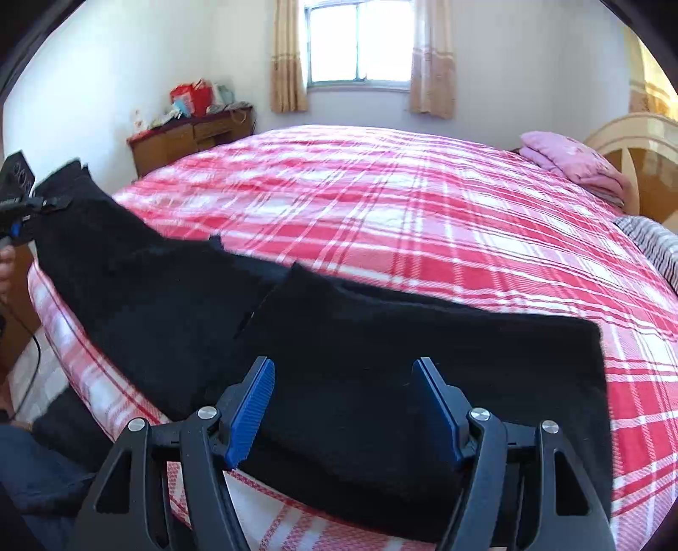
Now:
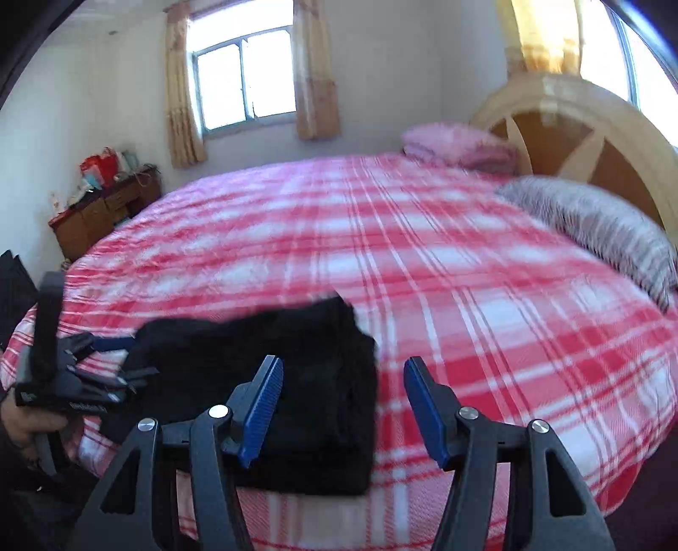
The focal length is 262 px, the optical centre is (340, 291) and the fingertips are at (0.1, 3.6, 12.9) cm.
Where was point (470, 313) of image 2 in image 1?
[642, 344]
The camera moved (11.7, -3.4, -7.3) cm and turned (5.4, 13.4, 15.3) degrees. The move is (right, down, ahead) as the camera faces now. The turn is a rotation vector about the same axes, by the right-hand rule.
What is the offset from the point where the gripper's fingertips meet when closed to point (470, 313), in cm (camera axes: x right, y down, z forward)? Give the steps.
Match in image 1: (642, 344)
Lens distortion: too large to triangulate
Depth ≈ 24.3 cm
Right of the camera ≈ 13.3 cm
Down from the camera ≈ 2.2 cm
Offset = (right, down, depth) - fingertips = (13.3, 2.2, 24.3) - (0.1, 3.6, 12.9) = (13.2, -1.4, 11.4) cm
Between the fingers? no
